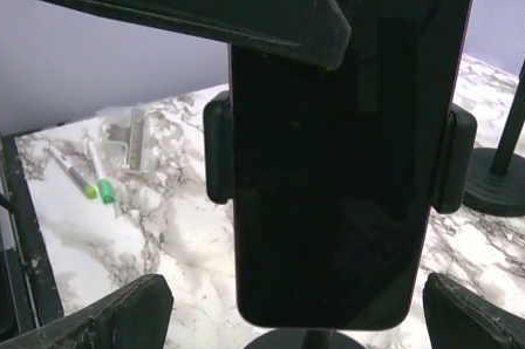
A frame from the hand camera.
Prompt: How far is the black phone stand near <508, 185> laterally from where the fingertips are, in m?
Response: right by 0.219 meters

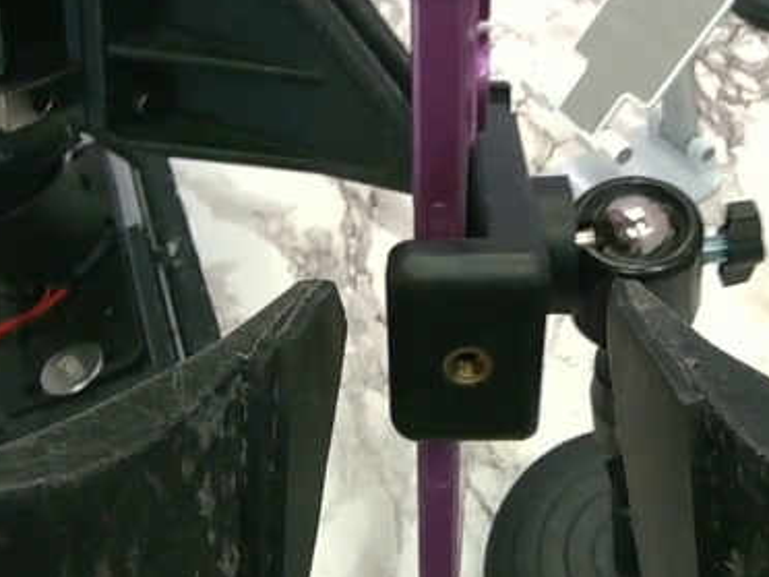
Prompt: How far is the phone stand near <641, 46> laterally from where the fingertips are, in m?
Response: right by 0.072 meters

